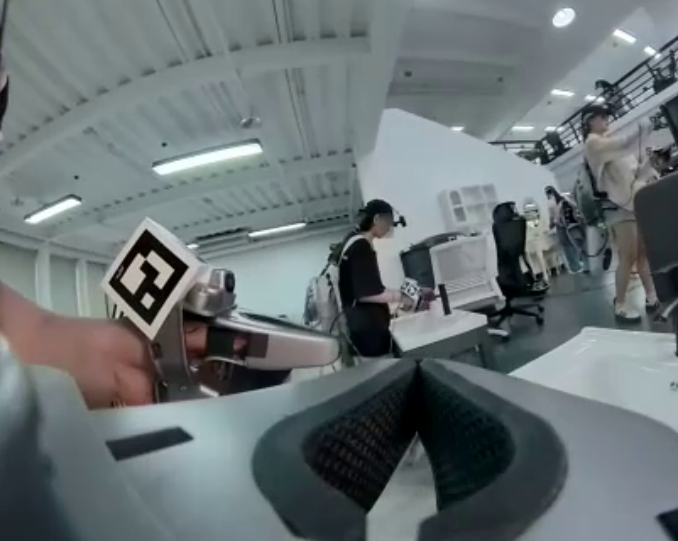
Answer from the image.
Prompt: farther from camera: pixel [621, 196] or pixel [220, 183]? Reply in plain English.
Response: I'd go with pixel [220, 183].

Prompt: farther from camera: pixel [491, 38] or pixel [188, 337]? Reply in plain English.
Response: I'd go with pixel [491, 38].

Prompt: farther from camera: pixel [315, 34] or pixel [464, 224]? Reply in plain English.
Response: I'd go with pixel [464, 224].

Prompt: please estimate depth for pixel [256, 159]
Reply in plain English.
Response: I'd estimate 330 cm.

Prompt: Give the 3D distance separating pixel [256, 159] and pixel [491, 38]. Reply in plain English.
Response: It's about 617 cm.

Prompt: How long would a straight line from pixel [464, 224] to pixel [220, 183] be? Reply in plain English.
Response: approx 366 cm

